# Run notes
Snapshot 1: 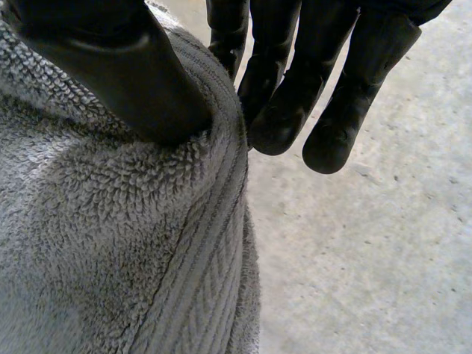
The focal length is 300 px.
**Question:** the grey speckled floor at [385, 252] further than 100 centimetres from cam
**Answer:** no

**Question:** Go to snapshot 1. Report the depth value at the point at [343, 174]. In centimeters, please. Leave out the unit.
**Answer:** 66.3

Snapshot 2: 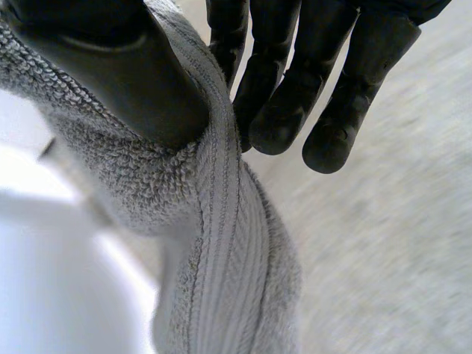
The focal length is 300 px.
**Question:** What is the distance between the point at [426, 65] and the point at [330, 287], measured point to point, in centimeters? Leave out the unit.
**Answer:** 43.8

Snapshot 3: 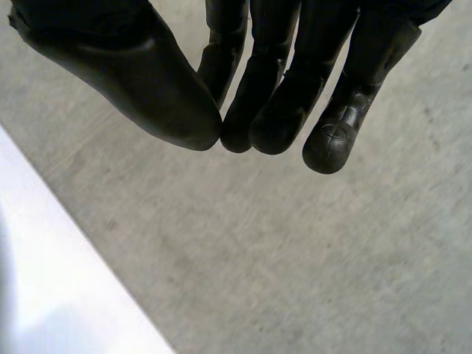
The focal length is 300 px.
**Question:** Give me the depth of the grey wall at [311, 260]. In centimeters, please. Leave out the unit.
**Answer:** 70.6

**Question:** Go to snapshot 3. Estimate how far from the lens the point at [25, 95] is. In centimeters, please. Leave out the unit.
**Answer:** 74.7

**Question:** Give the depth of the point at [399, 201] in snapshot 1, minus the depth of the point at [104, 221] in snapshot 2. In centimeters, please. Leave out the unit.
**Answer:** -10.8

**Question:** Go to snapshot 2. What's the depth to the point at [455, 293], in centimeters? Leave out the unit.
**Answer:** 45.6

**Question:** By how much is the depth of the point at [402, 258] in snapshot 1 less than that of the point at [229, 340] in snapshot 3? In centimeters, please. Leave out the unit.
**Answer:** 10.7

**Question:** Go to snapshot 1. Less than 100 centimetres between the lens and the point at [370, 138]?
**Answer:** yes

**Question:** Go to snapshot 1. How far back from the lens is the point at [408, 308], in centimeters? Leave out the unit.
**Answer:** 60.6

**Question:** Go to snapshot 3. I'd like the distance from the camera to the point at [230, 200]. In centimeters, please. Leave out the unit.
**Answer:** 71.7

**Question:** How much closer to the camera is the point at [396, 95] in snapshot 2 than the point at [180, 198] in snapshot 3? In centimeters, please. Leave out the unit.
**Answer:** 18.5

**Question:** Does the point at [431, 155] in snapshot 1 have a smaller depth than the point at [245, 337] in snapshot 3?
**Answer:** yes

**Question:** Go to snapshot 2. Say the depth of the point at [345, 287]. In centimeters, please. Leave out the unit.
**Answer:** 51.4

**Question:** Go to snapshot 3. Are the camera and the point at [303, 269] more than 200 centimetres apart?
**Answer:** no

